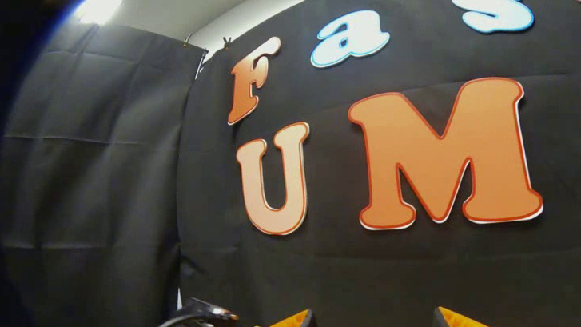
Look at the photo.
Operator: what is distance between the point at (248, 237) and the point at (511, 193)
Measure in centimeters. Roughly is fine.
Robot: 78
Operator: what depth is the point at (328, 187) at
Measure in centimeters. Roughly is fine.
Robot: 62
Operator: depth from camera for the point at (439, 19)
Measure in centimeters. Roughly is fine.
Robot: 49
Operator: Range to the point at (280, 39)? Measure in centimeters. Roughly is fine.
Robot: 100
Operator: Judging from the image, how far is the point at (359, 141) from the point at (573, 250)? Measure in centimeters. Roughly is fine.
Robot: 53
